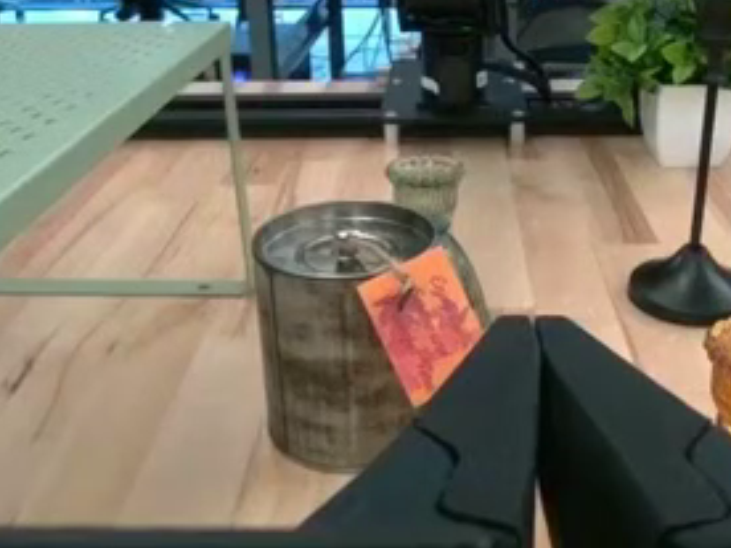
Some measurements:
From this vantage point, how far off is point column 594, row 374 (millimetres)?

86

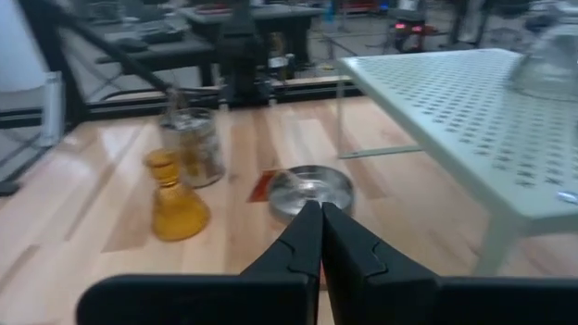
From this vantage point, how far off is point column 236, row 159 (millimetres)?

483

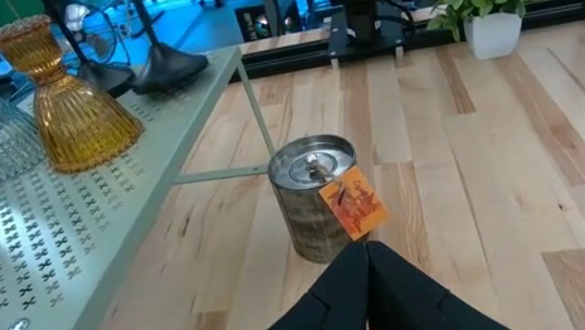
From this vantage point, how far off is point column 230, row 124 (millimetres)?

639

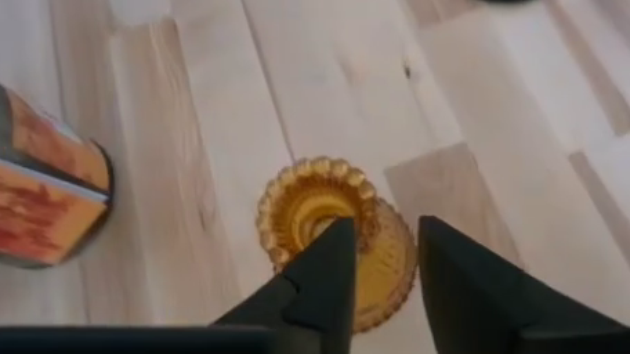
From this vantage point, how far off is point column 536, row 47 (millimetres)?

244

